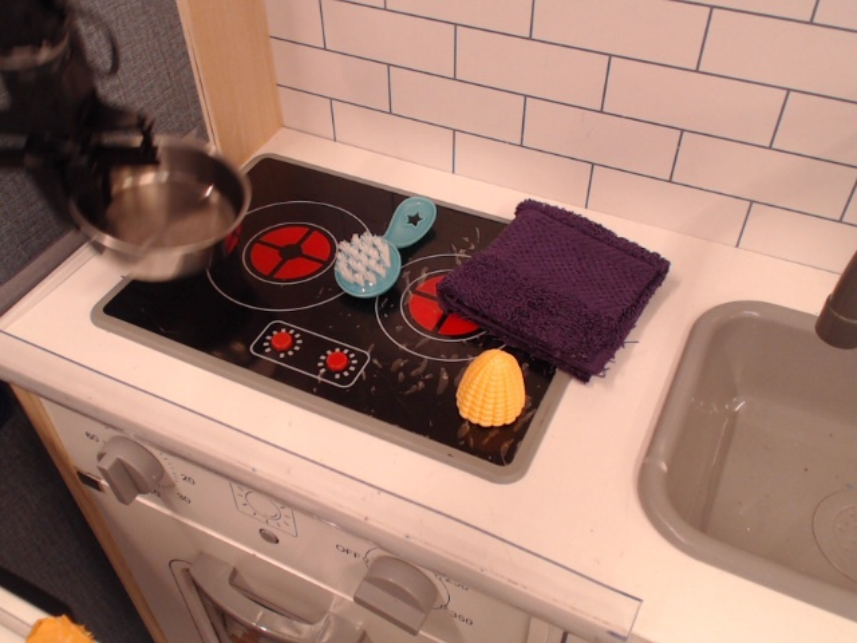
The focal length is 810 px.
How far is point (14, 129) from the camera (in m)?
0.430
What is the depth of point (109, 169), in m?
0.471
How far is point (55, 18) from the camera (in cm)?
39.7
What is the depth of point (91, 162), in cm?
44.0
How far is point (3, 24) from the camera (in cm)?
38.4
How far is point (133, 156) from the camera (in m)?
0.448
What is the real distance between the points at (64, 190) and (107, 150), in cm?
3.9
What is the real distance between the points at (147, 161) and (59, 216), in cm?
6.5
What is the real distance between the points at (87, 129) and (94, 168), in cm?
2.2
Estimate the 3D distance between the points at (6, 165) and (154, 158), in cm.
8.2
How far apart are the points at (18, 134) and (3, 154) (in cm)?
2.4
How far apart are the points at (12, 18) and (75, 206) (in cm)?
12.2
